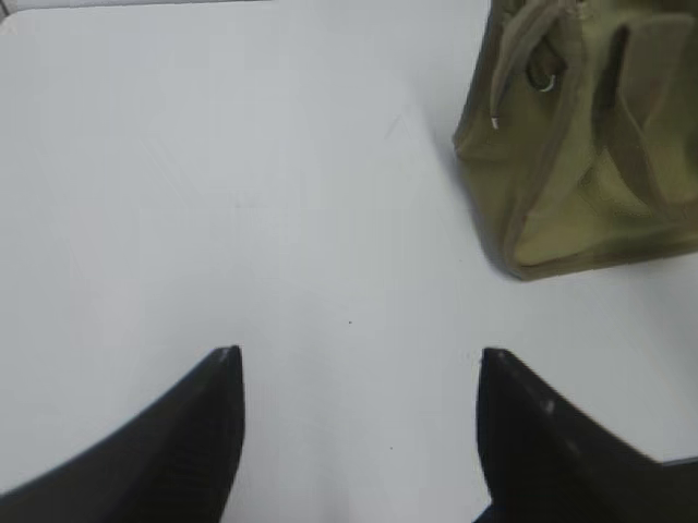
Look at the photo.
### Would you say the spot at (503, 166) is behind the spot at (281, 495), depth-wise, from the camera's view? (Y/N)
Y

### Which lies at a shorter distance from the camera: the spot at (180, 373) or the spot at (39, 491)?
The spot at (39, 491)

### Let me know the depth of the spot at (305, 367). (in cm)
Approximately 37.9 cm

